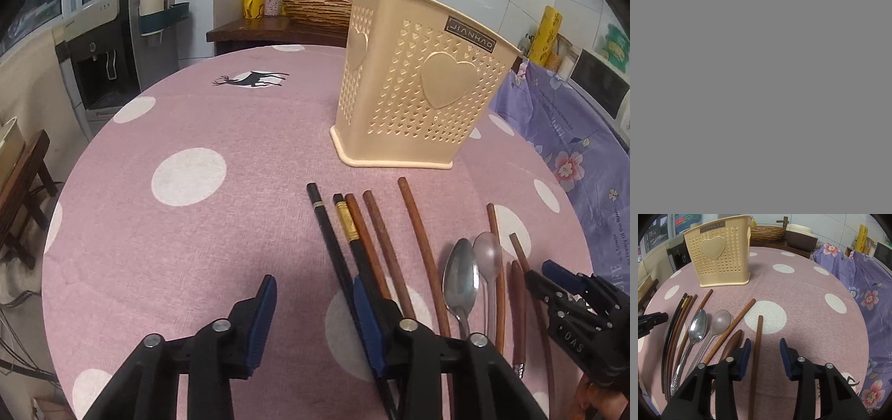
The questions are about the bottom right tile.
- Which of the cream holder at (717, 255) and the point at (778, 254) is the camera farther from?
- The point at (778, 254).
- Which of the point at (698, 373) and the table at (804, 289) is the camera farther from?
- The table at (804, 289).
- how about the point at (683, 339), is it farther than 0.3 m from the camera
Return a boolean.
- False
